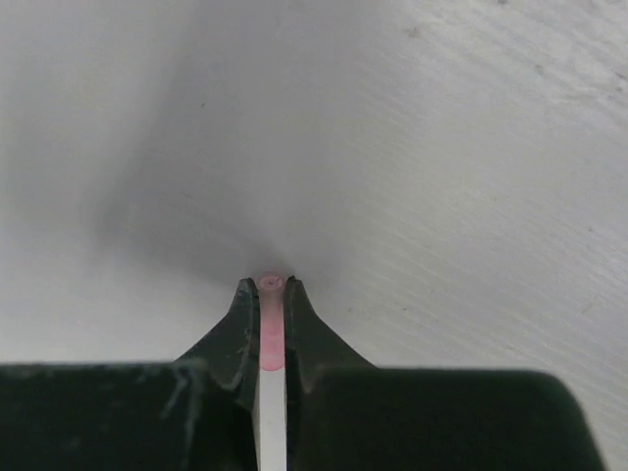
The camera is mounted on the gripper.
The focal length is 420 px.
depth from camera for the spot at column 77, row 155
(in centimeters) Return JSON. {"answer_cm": 13.2}
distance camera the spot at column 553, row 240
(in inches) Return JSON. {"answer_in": 5.4}
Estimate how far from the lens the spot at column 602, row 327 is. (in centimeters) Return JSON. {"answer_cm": 15.4}
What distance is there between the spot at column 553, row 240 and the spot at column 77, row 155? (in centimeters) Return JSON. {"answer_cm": 15.5}
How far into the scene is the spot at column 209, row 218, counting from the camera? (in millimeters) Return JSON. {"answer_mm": 141}
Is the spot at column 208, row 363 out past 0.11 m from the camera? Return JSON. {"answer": false}
